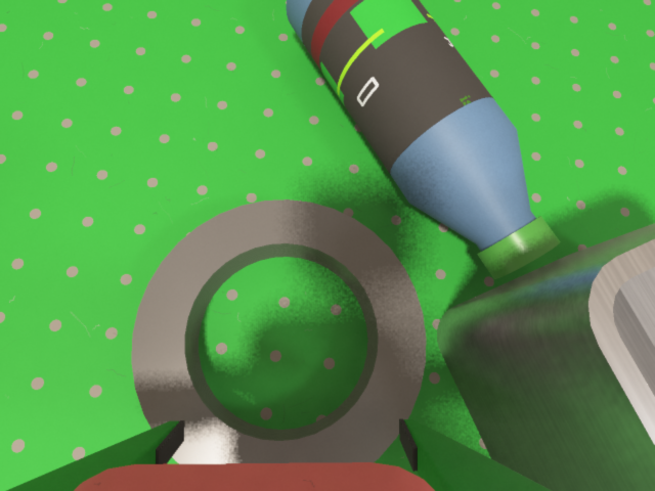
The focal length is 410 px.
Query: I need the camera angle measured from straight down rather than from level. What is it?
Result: 16 degrees
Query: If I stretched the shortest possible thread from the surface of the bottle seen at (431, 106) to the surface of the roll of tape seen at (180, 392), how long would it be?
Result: 1 in
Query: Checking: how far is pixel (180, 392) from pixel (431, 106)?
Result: 6 in
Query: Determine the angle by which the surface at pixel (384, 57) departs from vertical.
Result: 59 degrees
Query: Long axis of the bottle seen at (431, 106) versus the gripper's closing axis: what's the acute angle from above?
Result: 60 degrees
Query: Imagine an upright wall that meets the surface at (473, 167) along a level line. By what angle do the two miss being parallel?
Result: 57 degrees
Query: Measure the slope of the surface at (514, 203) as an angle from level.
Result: 24 degrees
